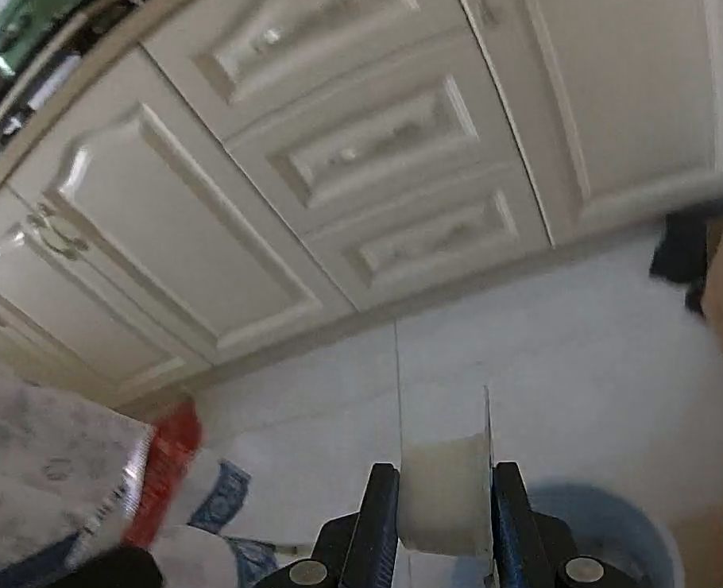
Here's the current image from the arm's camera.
What's the range from the camera to the surface at (211, 320), in cm? Just the number. -> 99.7
Please compare the small white plastic cup at (442, 498) and the surface at (582, 147) and say which is nearer to the camera. -> small white plastic cup at (442, 498)
Measure the straight-line distance from the surface at (582, 147) to the small white plastic cup at (442, 498). I need it in cm. Just the number. -> 71.1
